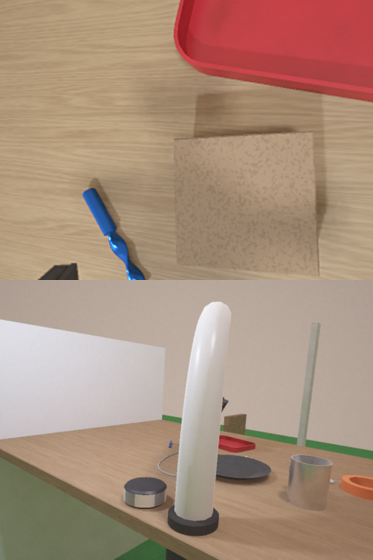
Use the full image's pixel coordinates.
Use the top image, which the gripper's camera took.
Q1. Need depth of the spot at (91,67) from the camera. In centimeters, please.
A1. 23.1 cm.

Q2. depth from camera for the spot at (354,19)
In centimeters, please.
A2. 16.0 cm.

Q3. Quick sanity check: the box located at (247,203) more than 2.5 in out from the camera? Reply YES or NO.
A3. YES.

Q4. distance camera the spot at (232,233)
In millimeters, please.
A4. 146 mm.

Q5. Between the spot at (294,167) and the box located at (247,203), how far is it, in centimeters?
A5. 3.1 cm.

